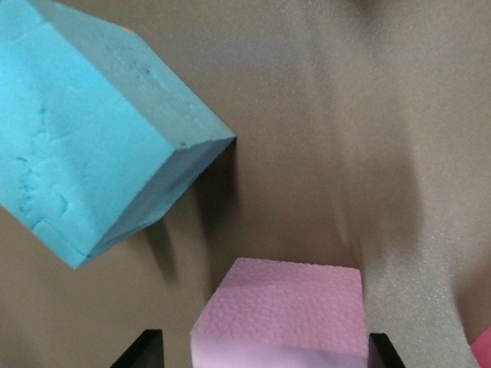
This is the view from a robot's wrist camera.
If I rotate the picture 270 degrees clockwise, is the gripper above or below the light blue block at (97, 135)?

above

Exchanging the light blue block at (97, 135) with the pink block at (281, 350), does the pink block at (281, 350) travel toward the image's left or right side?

left

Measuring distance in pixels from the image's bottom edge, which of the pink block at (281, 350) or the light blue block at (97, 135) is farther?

the light blue block

